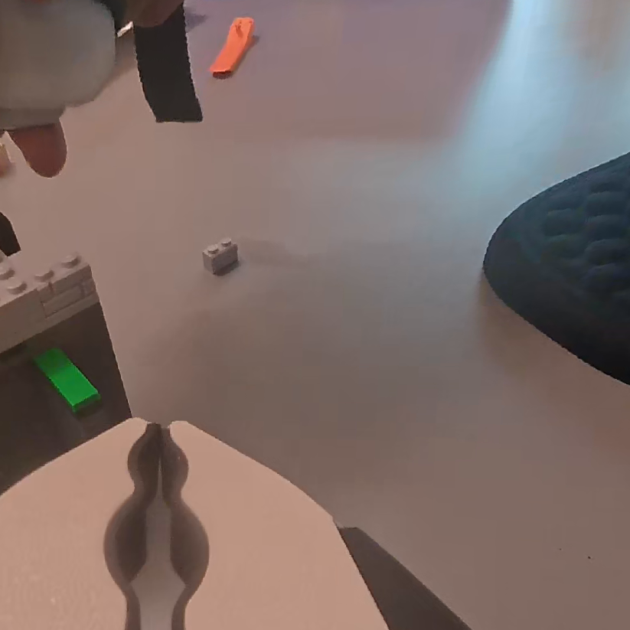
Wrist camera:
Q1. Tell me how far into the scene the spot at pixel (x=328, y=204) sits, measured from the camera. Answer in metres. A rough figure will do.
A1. 0.36 m.

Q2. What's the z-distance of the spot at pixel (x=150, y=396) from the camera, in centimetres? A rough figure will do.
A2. 25 cm.

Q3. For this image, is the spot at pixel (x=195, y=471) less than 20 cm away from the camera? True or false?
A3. True.

